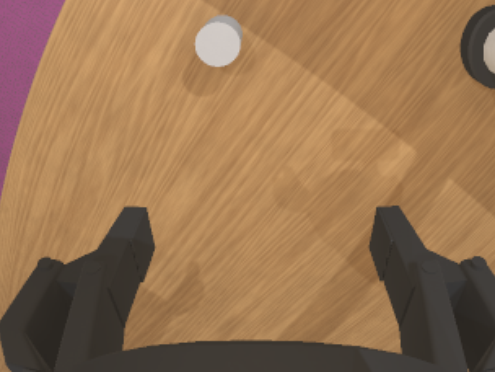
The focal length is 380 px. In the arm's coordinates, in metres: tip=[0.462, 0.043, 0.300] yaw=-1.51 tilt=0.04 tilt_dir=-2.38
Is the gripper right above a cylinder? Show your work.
Cylinder: pixel (219, 41)
Where the gripper would land: (257, 50)
Gap right in the picture ≈ -0.032 m
Gap up in the picture ≈ 0.019 m
Picture right, in the arm's axes = (cos(yaw), sin(yaw)) = (cos(-1.51), sin(-1.51)) = (0.061, -0.998)
Picture up, in the arm's axes = (-sin(yaw), cos(yaw)) = (0.998, 0.061)
Move = gap right × picture right + gap up × picture up = -0.032 × (0.061, -0.998) + 0.019 × (0.998, 0.061) = (0.017, 0.033) m
New position = tip + move = (0.462, 0.043) + (0.017, 0.033) = (0.479, 0.076) m
Length of the move = √(0.017² + 0.033²) = 0.037 m
Lined up (within 0.02 m)? 0.037 ≥ 0.02, so no
